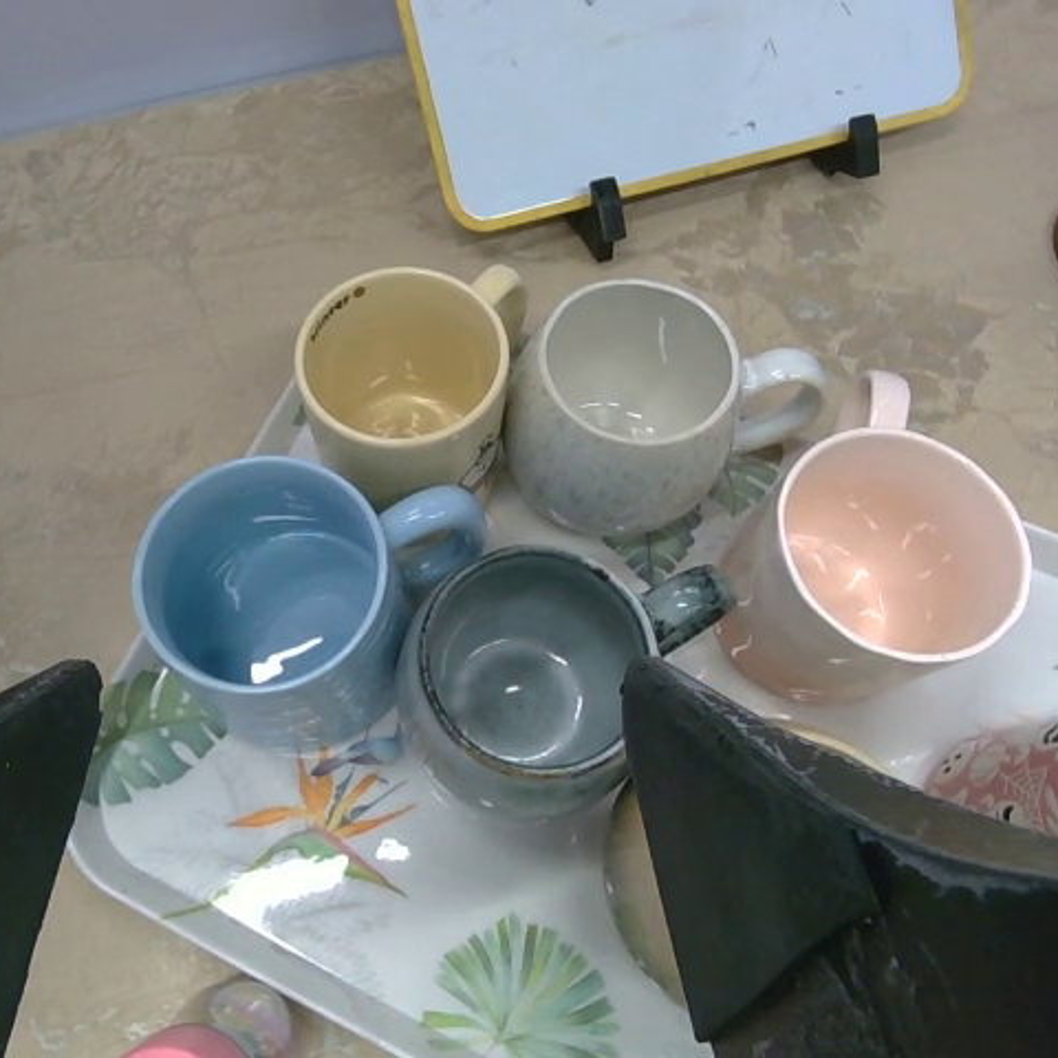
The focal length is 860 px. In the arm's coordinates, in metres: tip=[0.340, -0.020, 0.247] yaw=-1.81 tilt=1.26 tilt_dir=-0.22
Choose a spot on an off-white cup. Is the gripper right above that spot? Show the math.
Off-white cup: at (406, 347)
Where the gripper would land: (403, 820)
Gap right in the picture ≈ 0.003 m
Gap up in the picture ≈ 0.184 m
Picture right, in the arm's axes = (cos(yaw), sin(yaw)) = (cos(-1.81), sin(-1.81)) = (-0.237, -0.972)
Picture up, in the arm's axes = (-sin(yaw), cos(yaw)) = (0.972, -0.237)
Move = gap right * picture right + gap up * picture up = 0.003 * (-0.237, -0.972) + 0.184 * (0.972, -0.237) = (0.178, -0.047) m
Target = tip + move = (0.340, -0.020) + (0.178, -0.047) = (0.518, -0.067) m
Length of the move = sqrt(0.178^2 + (-0.047)^2) = 0.184 m
Lined up (within 0.02 m)? 0.184 >= 0.02, so no
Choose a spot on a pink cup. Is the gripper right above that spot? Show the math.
Pink cup: at (882, 571)
Where the gripper would land: (403, 820)
Gap right in the picture ≈ 0.198 m
Gap up in the picture ≈ 0.092 m
Picture right, in the arm's axes = (cos(yaw), sin(yaw)) = (cos(-1.81), sin(-1.81)) = (-0.237, -0.972)
Picture up, in the arm's axes = (-sin(yaw), cos(yaw)) = (0.972, -0.237)
Move = gap right * picture right + gap up * picture up = 0.198 * (-0.237, -0.972) + 0.092 * (0.972, -0.237) = (0.042, -0.214) m
Target = tip + move = (0.340, -0.020) + (0.042, -0.214) = (0.382, -0.234) m
Length of the move = sqrt(0.042^2 + (-0.214)^2) = 0.218 m
Lined up (within 0.02 m)? 0.218 >= 0.02, so no
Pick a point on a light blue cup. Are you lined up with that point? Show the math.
Light blue cup: at (270, 585)
Where the gripper would land: (403, 820)
Gap right in the picture ≈ -0.057 m
Gap up in the picture ≈ 0.095 m
Picture right, in the arm's axes = (cos(yaw), sin(yaw)) = (cos(-1.81), sin(-1.81)) = (-0.237, -0.972)
Picture up, in the arm's axes = (-sin(yaw), cos(yaw)) = (0.972, -0.237)
Move = gap right * picture right + gap up * picture up = -0.057 * (-0.237, -0.972) + 0.095 * (0.972, -0.237) = (0.106, 0.033) m
Target = tip + move = (0.340, -0.020) + (0.106, 0.033) = (0.446, 0.013) m
Length of the move = sqrt(0.106^2 + 0.033^2) = 0.111 m
Lined up (within 0.02 m)? 0.111 >= 0.02, so no
